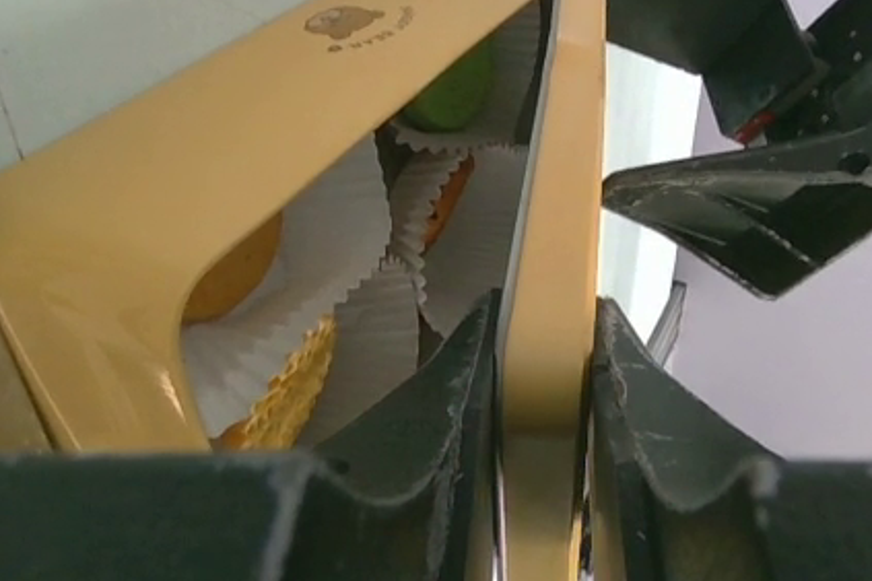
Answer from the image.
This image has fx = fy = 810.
Input: Tool tip moves 6 centimetres along its heading. Still short of the orange cookie near 236,277 afterwards? True or false?
Output: False.
Input: What lateral correction lines the TCP up with the orange cookie near 236,277? (Unit: centimetres)
Output: Left by 7.4 centimetres.
Input: Teleop check — nudging the hand 9 centimetres forward, would it still be short of the white paper liner near 334,225? True or false?
Output: False.
Input: Horizontally speaking, is the green cookie near 446,108 right of the tool tip? True or false?
Output: False.
Input: Check whether the end effector's approach axis comes within 5 centimetres of the white paper liner near 334,225. True or false?
Output: False.
